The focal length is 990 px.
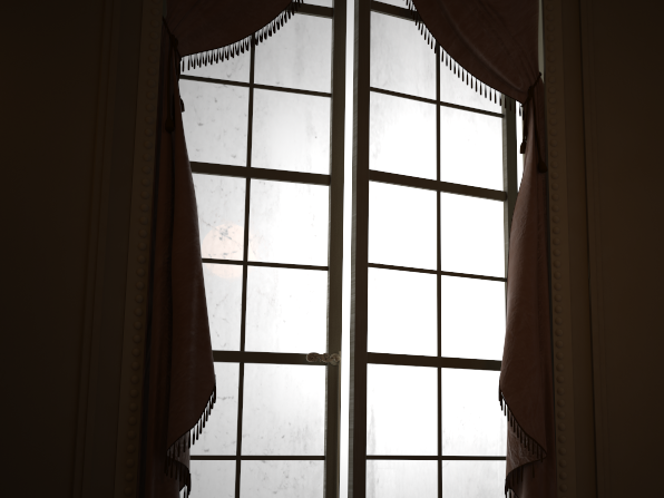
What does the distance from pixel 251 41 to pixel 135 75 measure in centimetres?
40

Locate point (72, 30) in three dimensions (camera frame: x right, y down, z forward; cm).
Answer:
(-75, -64, 299)

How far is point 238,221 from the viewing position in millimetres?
3329

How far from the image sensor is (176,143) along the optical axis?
9.84 feet

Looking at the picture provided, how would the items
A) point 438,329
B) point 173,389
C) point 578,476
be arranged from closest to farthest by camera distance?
1. point 173,389
2. point 578,476
3. point 438,329

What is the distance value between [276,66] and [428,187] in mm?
672

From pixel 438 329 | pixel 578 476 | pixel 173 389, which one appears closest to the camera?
pixel 173 389

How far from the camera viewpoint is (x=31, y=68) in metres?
2.91

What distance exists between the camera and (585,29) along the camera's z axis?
345 centimetres

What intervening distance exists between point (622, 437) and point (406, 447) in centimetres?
71

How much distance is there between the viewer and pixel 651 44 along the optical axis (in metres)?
3.45

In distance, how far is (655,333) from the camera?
3.22 m

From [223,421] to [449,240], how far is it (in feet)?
3.24

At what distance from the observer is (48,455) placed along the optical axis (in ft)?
8.96

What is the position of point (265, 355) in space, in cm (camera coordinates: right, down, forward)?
(-21, 35, 324)

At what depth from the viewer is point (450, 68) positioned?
3423mm

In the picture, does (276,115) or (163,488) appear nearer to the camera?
(163,488)

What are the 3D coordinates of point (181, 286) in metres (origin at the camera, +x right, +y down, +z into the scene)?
(-0.42, 0.11, 2.85)

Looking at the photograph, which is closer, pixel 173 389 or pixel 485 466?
pixel 173 389

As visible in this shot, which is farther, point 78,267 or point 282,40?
point 282,40

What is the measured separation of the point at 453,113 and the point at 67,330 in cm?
156

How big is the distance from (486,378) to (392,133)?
0.91 meters

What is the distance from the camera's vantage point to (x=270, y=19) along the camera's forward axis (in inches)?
130
